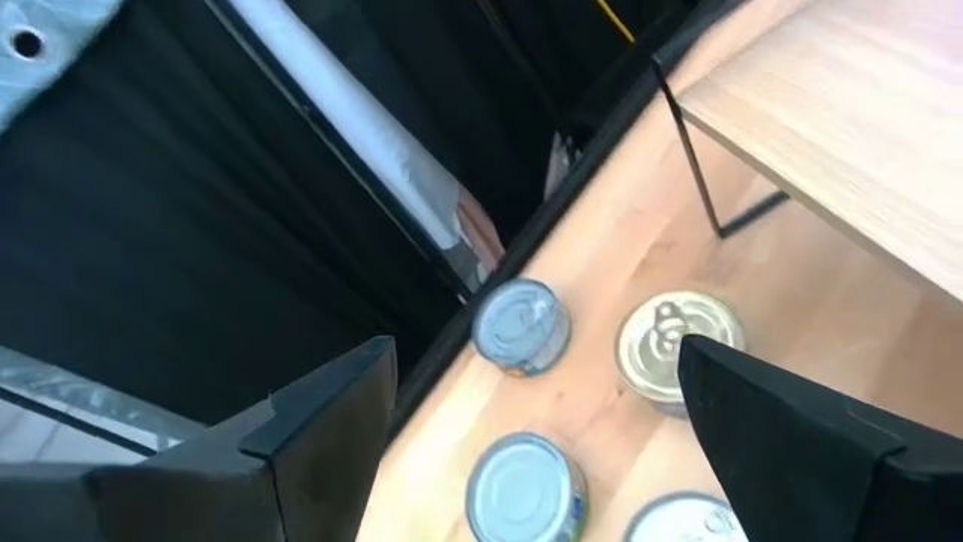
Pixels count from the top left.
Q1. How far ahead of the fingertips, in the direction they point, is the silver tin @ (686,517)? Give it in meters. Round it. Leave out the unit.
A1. 0.13

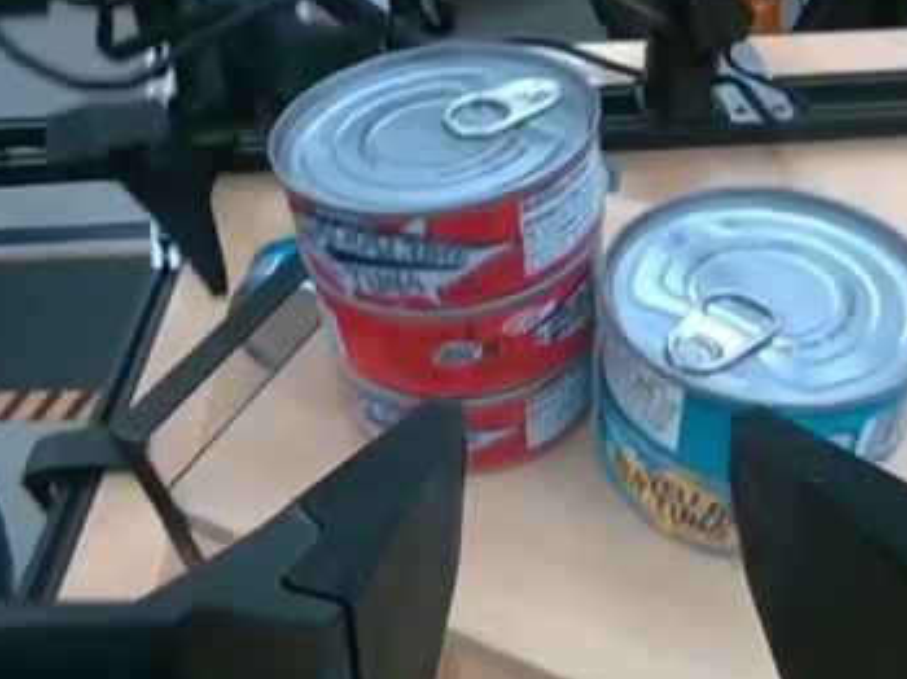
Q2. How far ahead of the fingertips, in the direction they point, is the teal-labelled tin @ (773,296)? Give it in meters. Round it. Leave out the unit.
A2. 0.10

